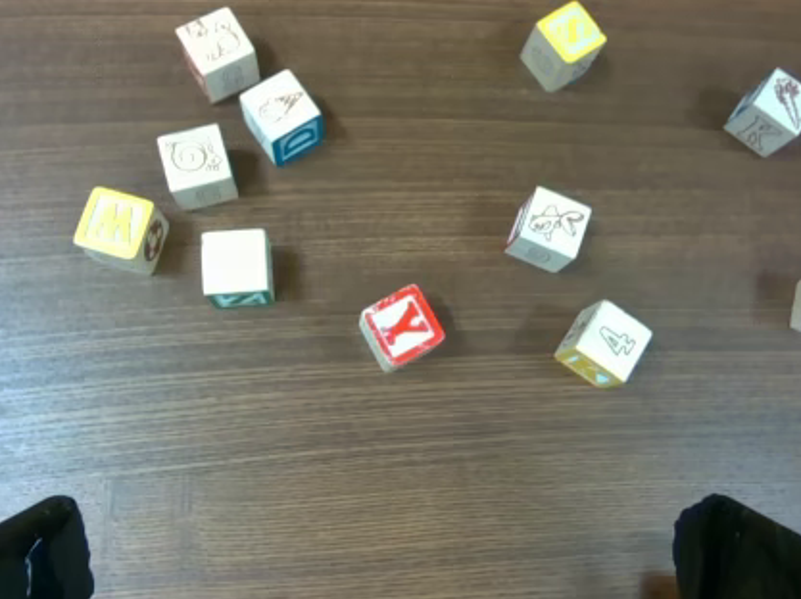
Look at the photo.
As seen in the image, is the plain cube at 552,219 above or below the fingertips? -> In the image, the plain cube at 552,219 is above the fingertips.
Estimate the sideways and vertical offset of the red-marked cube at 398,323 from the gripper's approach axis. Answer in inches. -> Move 0.1 in right and 2.4 in down.
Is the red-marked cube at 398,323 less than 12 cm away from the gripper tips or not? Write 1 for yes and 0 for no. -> 0
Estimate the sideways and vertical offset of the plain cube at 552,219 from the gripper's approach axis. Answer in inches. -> It's 3.1 in right and 1.0 in down in the gripper's frame.
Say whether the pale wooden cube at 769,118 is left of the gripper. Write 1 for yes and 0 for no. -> 0
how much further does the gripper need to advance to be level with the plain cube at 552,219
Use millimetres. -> Still 228 mm.
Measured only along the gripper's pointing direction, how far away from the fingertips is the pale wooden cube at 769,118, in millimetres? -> 281 mm along the approach axis.
